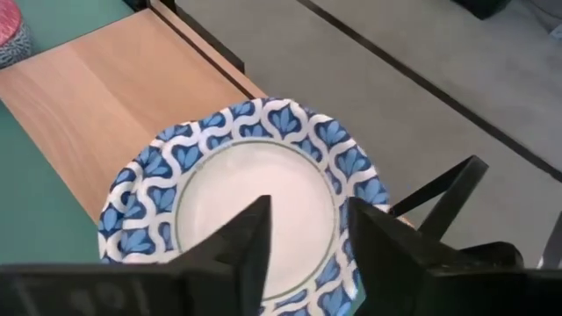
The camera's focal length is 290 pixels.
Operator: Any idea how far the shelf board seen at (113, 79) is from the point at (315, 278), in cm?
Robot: 33.6 cm.
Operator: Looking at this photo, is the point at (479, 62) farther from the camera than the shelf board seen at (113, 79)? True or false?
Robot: True.
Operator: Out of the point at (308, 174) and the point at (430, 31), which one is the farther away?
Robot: The point at (430, 31).
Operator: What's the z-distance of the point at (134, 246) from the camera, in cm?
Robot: 20.7 cm.
